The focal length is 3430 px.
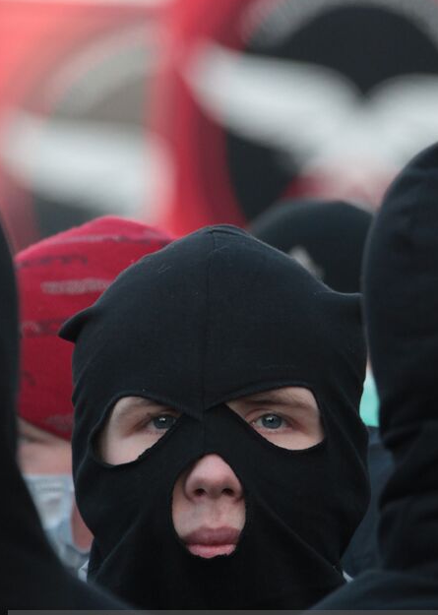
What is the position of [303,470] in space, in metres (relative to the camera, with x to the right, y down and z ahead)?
(0.14, 0.28, 5.82)

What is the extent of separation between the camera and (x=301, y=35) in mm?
18729

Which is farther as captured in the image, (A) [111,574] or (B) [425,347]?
(A) [111,574]

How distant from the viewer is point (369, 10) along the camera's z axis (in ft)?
61.2

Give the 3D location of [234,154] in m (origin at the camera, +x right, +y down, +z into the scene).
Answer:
(0.08, -0.82, 18.47)

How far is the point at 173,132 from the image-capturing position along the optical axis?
61.3 ft

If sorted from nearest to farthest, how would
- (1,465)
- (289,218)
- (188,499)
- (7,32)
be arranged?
1. (1,465)
2. (188,499)
3. (289,218)
4. (7,32)

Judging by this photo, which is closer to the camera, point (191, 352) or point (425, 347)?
point (425, 347)

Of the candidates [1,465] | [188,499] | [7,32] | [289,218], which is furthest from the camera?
[7,32]

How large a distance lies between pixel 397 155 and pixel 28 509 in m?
15.5

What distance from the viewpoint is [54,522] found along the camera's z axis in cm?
765

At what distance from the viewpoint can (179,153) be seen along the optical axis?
59.7 feet

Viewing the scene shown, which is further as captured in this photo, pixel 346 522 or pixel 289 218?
pixel 289 218

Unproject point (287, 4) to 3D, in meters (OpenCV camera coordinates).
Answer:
(0.38, -1.65, 18.67)

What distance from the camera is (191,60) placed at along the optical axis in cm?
1821

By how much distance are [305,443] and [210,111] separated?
12723 mm

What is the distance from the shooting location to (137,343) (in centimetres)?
589

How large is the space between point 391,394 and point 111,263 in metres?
3.45

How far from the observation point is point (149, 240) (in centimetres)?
768

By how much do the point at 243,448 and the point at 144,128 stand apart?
2249 centimetres

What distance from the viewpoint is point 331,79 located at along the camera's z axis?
741 inches

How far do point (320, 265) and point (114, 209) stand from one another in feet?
58.4

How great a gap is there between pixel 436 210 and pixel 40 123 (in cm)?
2114
